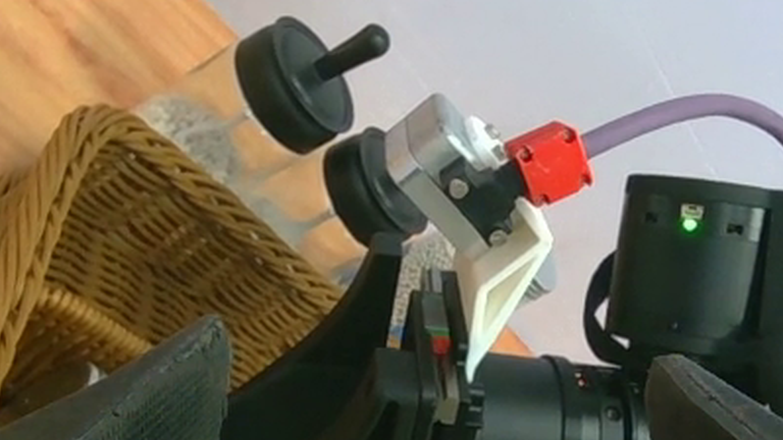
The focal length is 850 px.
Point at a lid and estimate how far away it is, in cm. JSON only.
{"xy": [289, 71], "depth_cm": 38.7}
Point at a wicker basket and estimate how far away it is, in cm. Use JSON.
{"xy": [53, 234], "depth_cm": 28.5}
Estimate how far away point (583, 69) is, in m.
0.615
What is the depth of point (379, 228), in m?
0.421
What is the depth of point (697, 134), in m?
0.662
